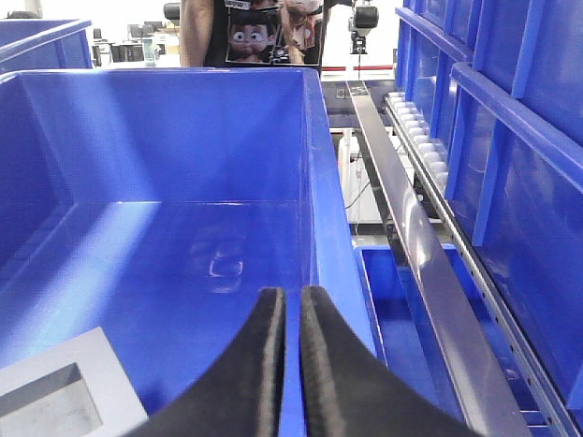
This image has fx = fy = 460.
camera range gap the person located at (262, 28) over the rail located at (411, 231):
601 mm
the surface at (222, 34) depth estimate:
1121 mm
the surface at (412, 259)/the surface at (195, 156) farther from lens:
The surface at (195, 156)
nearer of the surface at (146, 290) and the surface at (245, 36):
The surface at (146, 290)
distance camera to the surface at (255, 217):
568 mm
